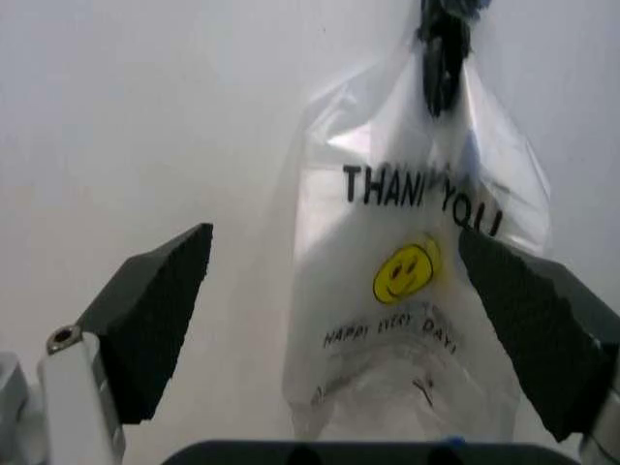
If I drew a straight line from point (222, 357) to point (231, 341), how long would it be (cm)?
Straight line: 2.4 cm.
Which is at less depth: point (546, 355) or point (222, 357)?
Point (546, 355), I think.
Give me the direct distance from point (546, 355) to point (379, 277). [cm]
Roughly 28.1 cm in a straight line.
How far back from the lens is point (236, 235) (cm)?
The depth is 39.1 cm.
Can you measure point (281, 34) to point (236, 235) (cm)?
It comes to 18.1 cm.
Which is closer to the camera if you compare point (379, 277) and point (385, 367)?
Looks like point (379, 277).
